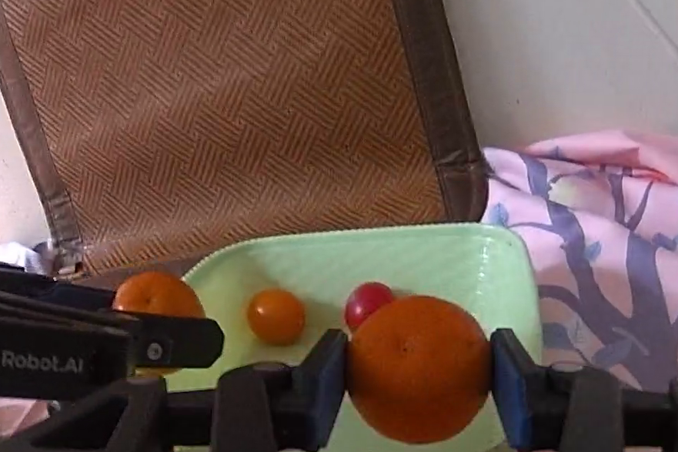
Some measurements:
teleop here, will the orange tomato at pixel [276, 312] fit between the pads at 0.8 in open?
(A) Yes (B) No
(B) No

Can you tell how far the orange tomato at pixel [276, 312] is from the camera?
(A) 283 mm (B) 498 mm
(A) 283 mm

